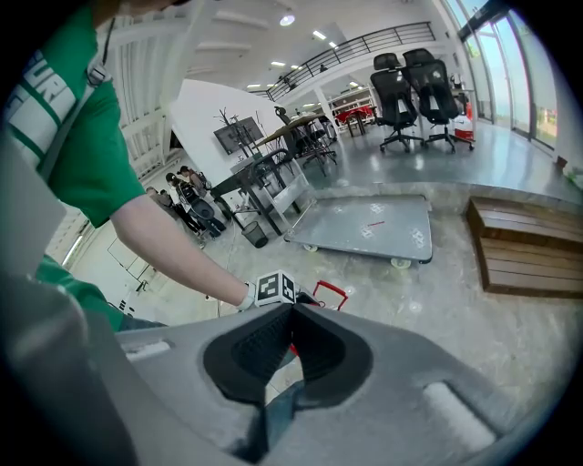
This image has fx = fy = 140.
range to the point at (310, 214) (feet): 4.4
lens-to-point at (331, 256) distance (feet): 3.6
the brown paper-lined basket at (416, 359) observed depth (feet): Brown paper-lined basket not visible.
